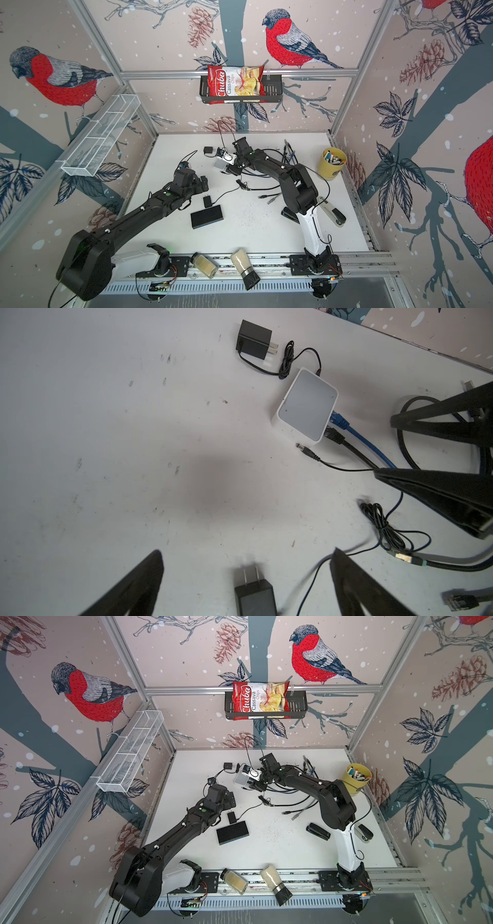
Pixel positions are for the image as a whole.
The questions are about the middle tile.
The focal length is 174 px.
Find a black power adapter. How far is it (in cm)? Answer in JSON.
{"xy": [254, 596], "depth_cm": 15.7}
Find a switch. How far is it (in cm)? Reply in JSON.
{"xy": [307, 404], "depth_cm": 24.4}
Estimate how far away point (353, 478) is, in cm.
25.0
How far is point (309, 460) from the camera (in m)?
0.243
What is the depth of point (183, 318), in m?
0.274
